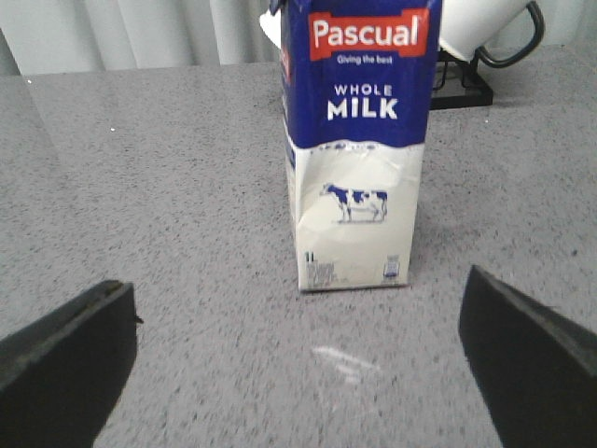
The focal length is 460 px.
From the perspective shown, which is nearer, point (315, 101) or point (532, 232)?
point (315, 101)

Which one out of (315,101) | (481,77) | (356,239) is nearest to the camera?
(315,101)

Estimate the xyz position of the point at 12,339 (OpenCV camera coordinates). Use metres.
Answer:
(-0.043, 0.020, 0.069)

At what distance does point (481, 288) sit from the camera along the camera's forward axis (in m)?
0.093

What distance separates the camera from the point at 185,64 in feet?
2.143

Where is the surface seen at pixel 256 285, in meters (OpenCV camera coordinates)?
(-0.030, 0.057, 0.317)

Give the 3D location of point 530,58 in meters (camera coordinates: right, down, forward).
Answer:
(0.296, -0.185, 0.591)

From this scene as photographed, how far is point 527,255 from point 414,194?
12.3 centimetres

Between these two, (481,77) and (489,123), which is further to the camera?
(481,77)

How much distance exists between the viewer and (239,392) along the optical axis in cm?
25.6

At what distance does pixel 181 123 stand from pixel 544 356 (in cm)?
48.8

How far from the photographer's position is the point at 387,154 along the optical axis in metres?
0.240

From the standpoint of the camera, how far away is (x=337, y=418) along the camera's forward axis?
9.48 inches

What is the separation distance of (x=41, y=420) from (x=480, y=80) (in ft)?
1.763

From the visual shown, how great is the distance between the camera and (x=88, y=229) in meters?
0.379

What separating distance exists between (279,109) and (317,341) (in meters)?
0.314

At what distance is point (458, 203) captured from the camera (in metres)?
0.371

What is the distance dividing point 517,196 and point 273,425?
0.859 ft

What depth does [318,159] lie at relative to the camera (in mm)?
242

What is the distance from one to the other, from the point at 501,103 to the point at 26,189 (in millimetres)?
488

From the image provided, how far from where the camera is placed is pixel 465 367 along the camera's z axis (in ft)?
0.847

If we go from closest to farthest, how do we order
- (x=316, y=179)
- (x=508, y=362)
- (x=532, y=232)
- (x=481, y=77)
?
(x=508, y=362) < (x=316, y=179) < (x=532, y=232) < (x=481, y=77)
